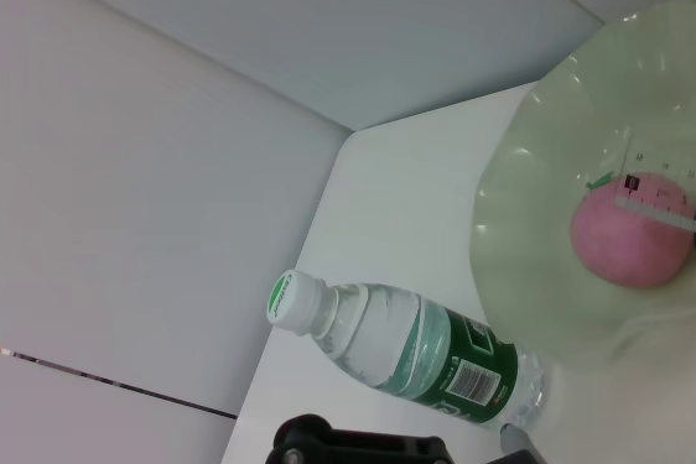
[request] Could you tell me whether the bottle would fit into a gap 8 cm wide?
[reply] Yes.
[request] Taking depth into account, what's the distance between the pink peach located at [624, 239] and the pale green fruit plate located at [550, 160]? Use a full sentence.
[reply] Going straight from the pink peach to the pale green fruit plate covers 11.9 cm.
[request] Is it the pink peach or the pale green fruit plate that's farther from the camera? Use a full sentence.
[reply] Between the pink peach and the pale green fruit plate, the object deeper in the scene is the pale green fruit plate.
